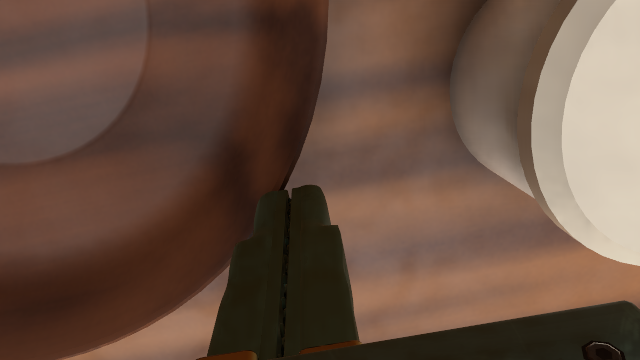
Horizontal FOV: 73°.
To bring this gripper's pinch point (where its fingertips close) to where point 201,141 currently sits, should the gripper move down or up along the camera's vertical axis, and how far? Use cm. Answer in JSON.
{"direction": "up", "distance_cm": 2.8}

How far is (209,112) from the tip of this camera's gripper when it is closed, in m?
0.059

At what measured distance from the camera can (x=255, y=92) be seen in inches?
6.58

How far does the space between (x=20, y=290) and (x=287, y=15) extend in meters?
0.157

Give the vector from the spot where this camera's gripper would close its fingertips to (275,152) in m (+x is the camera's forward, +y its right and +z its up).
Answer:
(0.000, -0.007, 0.021)

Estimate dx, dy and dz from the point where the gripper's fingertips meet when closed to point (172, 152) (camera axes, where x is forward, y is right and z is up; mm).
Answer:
(30, -53, 23)

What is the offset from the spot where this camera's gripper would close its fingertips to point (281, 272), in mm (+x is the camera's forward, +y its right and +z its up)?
(-46, -1, -11)

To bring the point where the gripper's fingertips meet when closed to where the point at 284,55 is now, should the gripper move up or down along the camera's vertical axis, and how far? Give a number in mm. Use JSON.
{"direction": "up", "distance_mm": 55}

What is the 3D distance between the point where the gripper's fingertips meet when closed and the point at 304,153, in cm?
5.5

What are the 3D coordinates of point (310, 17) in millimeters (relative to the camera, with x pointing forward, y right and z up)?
(135, -3, 51)

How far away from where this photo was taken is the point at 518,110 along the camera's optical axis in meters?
0.131

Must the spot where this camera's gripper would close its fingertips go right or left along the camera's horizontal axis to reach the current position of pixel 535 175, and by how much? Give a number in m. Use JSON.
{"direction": "right", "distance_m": 0.074}

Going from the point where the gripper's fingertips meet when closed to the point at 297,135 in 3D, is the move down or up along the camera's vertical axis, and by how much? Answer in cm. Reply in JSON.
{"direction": "up", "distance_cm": 2.6}

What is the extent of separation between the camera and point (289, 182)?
0.673 feet

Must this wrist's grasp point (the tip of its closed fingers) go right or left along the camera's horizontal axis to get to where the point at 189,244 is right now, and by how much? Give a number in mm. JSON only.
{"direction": "left", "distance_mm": 43}

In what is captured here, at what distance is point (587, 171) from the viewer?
125 mm

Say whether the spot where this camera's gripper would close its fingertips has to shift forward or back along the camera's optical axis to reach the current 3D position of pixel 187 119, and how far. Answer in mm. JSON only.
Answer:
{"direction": "forward", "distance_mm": 26}

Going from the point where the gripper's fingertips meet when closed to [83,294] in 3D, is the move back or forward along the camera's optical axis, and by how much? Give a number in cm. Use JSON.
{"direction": "forward", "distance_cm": 2.5}

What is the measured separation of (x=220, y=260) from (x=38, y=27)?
0.384 feet

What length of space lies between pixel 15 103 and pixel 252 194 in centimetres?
10.9
